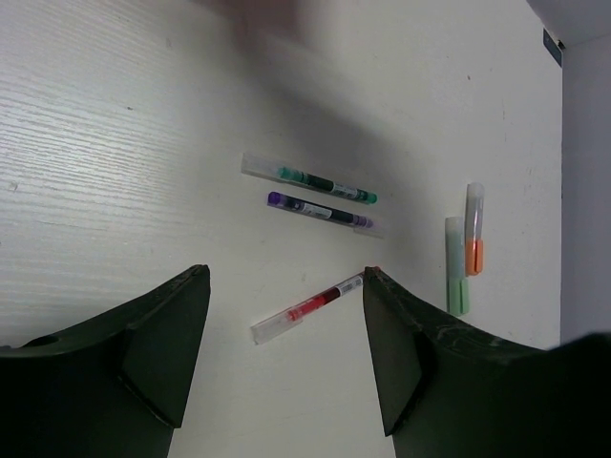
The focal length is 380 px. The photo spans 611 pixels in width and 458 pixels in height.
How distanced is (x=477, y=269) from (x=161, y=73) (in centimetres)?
41.3

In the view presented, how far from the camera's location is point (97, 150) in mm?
209

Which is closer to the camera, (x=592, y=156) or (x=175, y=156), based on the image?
(x=175, y=156)

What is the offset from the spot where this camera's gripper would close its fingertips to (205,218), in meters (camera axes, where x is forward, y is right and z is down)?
(0.100, -0.056, -0.027)

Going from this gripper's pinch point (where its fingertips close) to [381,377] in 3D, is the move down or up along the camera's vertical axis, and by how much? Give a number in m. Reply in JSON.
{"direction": "down", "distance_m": 0.028}

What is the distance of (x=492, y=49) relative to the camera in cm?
54.0

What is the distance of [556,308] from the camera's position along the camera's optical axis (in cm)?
69.2

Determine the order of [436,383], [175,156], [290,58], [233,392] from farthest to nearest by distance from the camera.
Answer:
[290,58] → [233,392] → [175,156] → [436,383]

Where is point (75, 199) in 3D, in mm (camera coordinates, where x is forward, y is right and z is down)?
(202, -121, -18)

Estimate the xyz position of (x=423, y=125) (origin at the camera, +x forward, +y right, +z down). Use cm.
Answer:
(41.9, 14.0, -12.1)

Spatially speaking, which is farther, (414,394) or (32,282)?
(32,282)

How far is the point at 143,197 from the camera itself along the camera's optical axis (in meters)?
0.225

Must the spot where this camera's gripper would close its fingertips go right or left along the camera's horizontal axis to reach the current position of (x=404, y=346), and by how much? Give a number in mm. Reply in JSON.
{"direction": "right", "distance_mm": 31}

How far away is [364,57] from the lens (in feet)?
1.171

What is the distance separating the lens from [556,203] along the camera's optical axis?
27.73 inches

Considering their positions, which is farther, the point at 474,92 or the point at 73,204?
the point at 474,92

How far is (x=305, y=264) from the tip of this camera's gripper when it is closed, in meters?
0.155

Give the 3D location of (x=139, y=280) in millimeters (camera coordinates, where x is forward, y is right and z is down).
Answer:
(222, -94, 28)

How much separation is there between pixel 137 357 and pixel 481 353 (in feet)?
0.235

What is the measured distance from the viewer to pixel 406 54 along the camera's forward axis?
0.402m

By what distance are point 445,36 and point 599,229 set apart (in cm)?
52.1

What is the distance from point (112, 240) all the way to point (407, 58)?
35.2cm

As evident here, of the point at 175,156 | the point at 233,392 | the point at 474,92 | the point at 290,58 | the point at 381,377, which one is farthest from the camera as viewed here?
the point at 474,92

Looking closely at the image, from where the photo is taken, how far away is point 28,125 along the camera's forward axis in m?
0.189

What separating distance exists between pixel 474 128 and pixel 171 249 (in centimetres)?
43.5

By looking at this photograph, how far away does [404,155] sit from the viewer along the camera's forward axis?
1.296 ft

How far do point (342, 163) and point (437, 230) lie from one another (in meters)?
0.168
